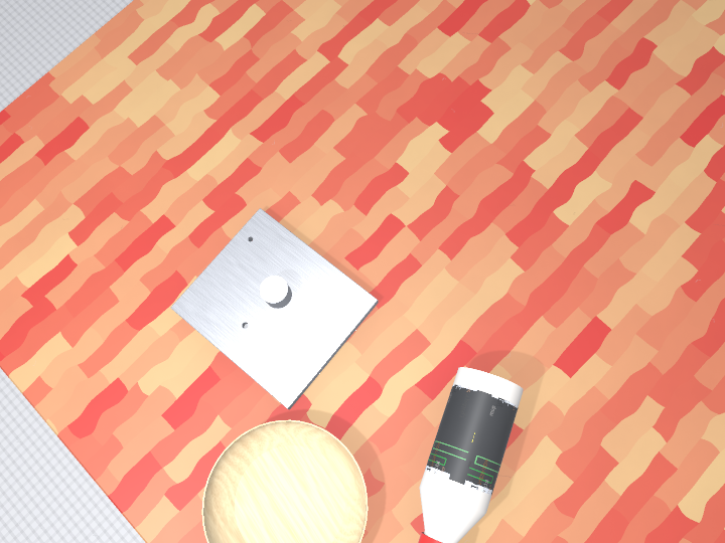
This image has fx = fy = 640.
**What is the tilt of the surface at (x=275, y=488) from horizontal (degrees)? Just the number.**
0

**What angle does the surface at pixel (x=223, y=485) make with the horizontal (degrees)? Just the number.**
44

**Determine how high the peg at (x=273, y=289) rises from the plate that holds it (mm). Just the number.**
21

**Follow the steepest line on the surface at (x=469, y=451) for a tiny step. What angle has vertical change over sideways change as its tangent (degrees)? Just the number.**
2

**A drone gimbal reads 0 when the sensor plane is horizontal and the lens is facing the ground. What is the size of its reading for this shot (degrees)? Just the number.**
16

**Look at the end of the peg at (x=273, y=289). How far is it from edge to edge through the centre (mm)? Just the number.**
25

